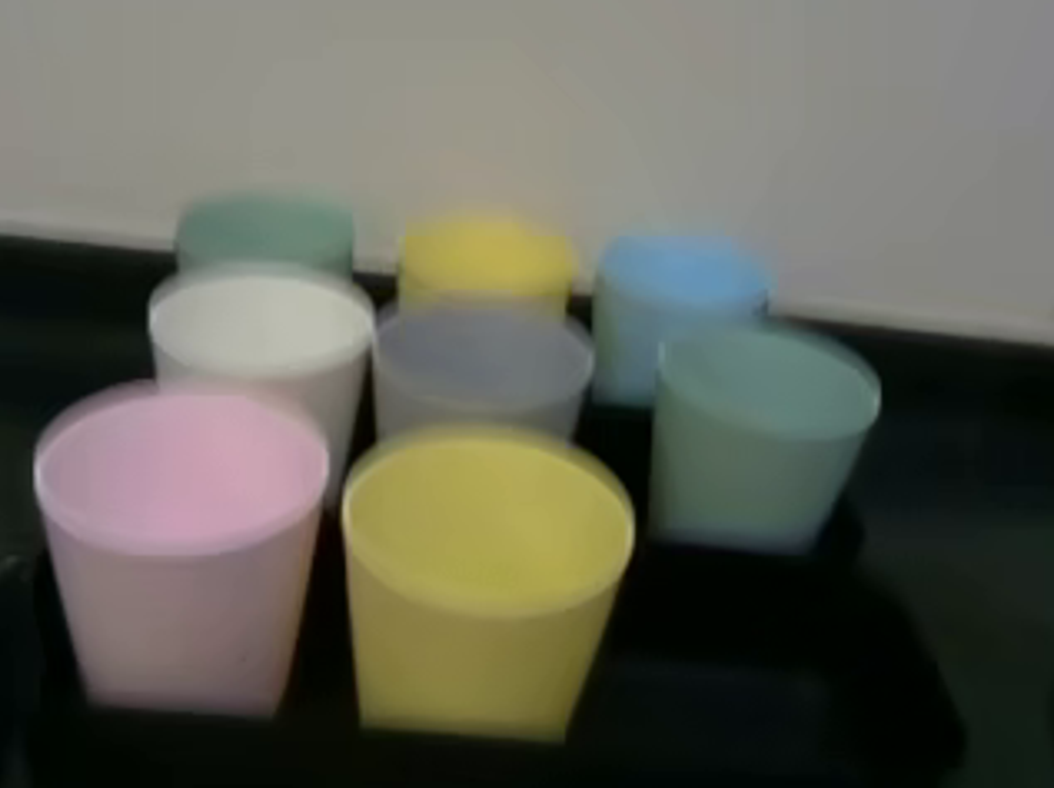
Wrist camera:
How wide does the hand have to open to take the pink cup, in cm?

Something like 6.4 cm.

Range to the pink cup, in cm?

It's about 30.9 cm away.

